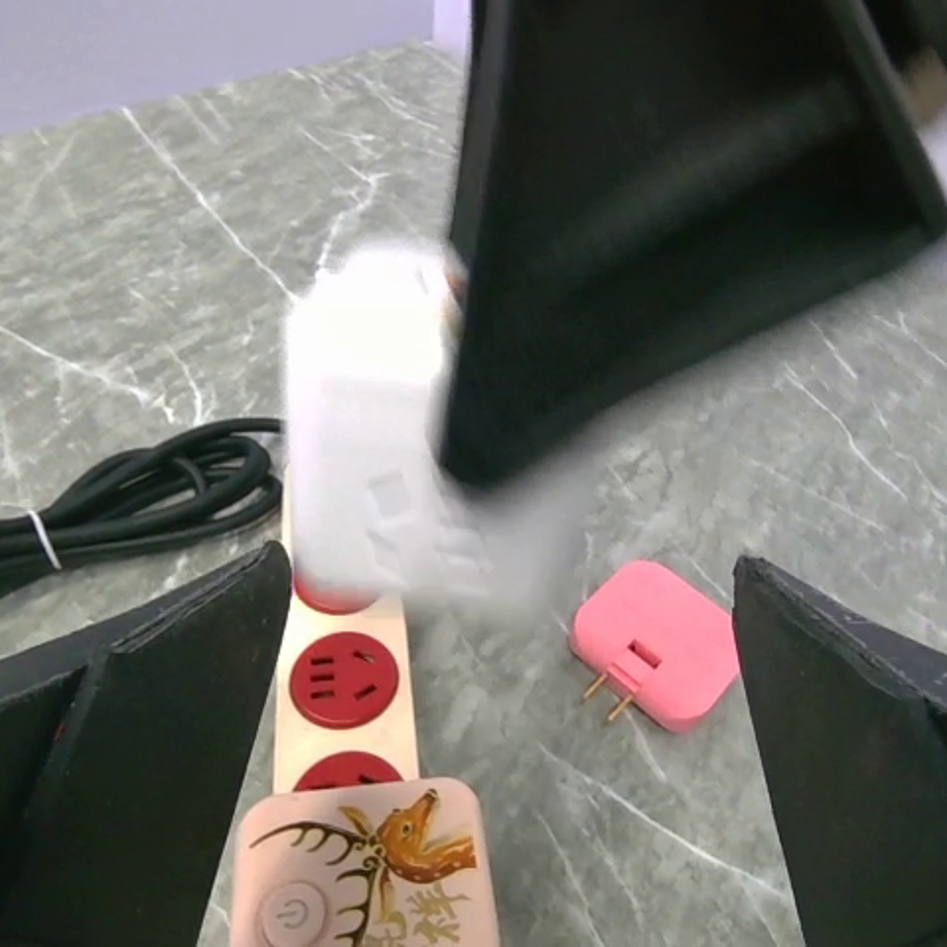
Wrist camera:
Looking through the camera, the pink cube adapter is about 31 cm away.
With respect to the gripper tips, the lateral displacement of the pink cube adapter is 5 cm right.
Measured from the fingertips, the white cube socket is 3 cm away.
